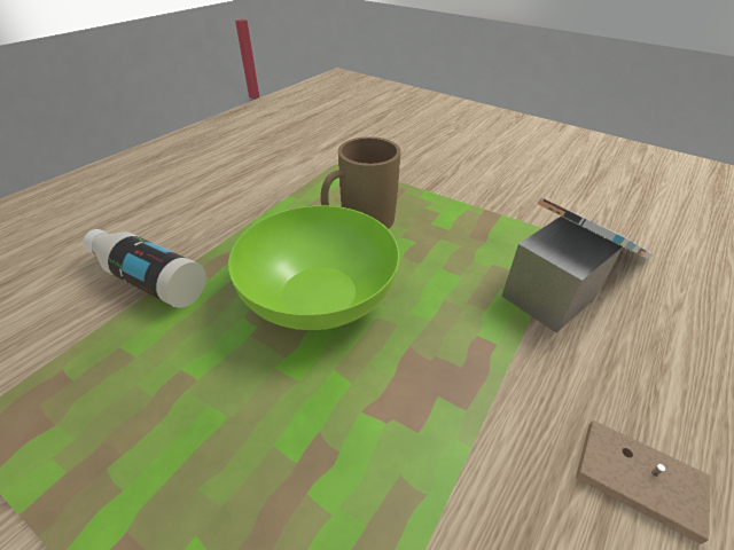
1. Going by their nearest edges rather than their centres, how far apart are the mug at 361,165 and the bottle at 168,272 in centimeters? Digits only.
16
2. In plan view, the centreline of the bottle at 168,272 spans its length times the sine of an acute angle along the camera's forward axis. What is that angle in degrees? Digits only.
29
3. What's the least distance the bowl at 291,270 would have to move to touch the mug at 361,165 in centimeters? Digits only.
2
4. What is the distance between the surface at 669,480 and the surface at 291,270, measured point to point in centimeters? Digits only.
41
